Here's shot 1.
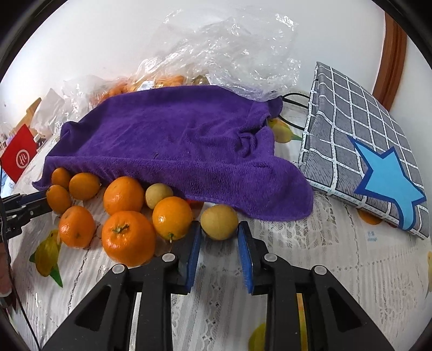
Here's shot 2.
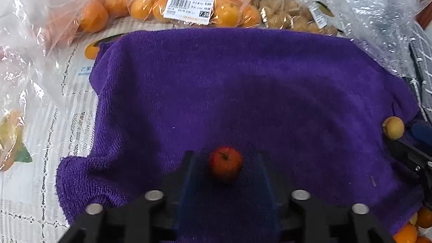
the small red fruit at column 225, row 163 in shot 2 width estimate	21 mm
